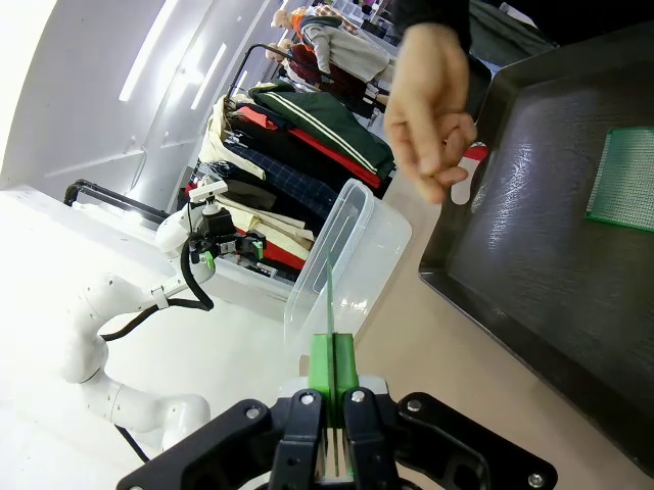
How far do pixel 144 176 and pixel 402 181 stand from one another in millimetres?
4229

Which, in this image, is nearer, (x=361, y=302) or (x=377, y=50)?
(x=361, y=302)

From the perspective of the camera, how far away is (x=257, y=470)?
9.7cm

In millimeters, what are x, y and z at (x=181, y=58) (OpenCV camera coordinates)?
(-1588, -2131, 3409)

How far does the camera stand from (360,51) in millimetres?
2649

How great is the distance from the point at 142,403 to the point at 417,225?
740 mm

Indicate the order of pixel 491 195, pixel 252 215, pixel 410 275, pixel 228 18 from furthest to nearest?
pixel 228 18, pixel 252 215, pixel 410 275, pixel 491 195

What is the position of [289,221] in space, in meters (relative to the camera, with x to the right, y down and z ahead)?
(-0.192, -0.170, 1.860)

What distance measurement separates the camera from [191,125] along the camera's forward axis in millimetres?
5103

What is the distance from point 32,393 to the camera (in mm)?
1929

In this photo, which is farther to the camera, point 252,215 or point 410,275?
point 252,215

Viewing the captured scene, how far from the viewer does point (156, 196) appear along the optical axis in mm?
4950

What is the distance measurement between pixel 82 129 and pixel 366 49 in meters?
2.300

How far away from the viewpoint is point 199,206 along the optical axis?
2.373 ft

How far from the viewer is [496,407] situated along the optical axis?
0.930 ft

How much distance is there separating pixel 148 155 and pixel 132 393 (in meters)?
3.888

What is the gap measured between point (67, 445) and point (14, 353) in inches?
35.27

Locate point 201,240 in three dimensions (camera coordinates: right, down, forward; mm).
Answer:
(-257, -29, 727)

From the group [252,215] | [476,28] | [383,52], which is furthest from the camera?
[383,52]

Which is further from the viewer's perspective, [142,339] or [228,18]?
[228,18]

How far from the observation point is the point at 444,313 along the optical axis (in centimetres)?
42.8

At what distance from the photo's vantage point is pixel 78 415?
200.9 cm

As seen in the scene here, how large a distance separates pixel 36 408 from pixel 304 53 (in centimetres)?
366.5
